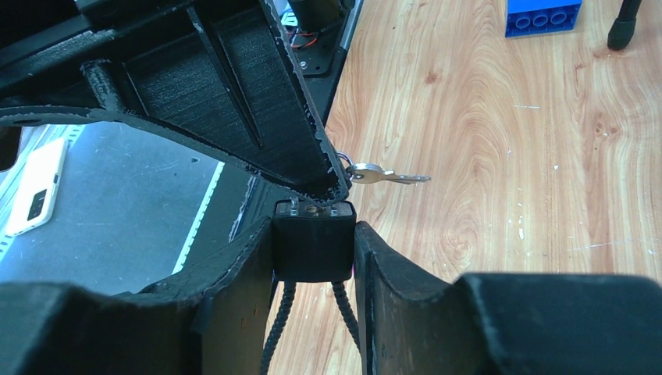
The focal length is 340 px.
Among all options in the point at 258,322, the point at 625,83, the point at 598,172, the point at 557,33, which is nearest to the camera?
the point at 258,322

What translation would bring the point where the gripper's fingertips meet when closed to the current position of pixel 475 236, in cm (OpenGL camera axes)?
(13.5, -2.6, -14.2)

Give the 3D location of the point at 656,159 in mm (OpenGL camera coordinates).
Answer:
(268, 21, -270)

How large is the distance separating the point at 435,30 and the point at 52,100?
1.359 feet

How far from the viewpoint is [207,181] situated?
1.402 ft

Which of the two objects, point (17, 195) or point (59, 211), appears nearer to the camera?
point (59, 211)

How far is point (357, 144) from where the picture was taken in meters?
0.378

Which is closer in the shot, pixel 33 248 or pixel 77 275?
pixel 77 275

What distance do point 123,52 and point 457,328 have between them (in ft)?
0.392

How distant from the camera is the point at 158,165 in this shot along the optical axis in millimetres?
476

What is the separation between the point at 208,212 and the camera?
1.324 feet

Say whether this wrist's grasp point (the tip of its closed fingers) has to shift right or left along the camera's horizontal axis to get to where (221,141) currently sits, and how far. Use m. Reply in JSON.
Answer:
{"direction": "left", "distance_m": 0.032}

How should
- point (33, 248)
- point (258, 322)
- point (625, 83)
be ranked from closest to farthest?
point (258, 322), point (625, 83), point (33, 248)

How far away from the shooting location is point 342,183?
4.92 inches

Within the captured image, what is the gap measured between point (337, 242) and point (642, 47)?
0.379 metres

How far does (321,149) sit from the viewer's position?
0.121 metres

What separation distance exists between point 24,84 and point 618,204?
367 mm

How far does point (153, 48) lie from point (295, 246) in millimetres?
85

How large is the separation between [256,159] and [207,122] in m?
0.021

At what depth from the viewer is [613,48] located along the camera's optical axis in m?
0.322

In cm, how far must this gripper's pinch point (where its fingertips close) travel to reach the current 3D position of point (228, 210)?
27.0

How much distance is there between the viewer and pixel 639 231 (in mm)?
253

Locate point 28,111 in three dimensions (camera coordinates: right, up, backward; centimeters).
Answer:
(-9.2, 2.3, -10.2)

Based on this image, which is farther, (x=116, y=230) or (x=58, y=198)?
(x=58, y=198)

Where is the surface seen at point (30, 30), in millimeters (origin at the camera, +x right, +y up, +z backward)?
(-94, 49, -105)

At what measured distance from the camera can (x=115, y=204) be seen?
47.1 centimetres

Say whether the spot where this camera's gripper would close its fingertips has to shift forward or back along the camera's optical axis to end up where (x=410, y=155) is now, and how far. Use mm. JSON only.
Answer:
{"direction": "forward", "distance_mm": 200}
